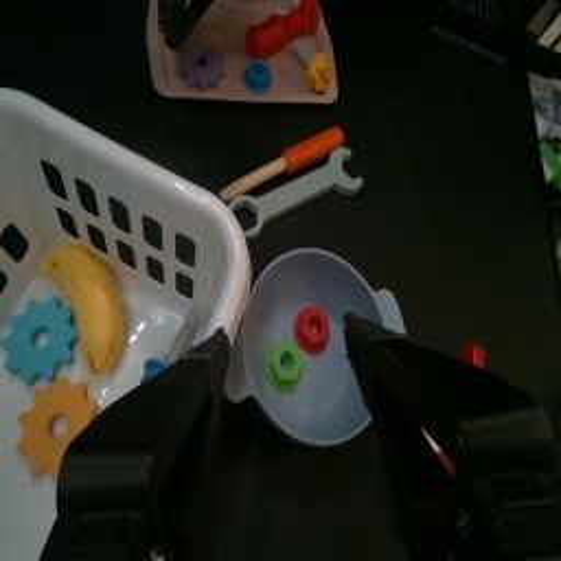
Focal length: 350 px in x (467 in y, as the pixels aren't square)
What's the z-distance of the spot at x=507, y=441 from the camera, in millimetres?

72 mm

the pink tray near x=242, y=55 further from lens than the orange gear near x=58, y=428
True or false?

true

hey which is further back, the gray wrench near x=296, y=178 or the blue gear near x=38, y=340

the gray wrench

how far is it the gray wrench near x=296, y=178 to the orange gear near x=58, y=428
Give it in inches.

10.1 in

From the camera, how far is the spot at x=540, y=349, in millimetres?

344 mm

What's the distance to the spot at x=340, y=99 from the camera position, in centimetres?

39.1 cm

